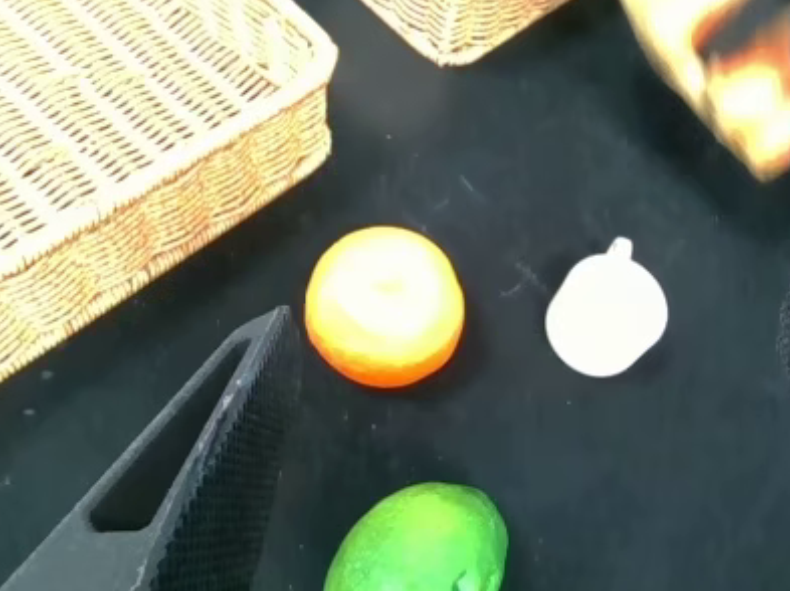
**From the camera's view, does putting your hand on the left side of the green fruit @ column 415, row 571 and pushing move the green fruit @ column 415, row 571 toward the small white cup @ column 608, row 312?**
yes

**If the image's left-right axis were reversed, which side of the small white cup @ column 608, row 312 would the green fruit @ column 415, row 571 be on: left or right?**
right

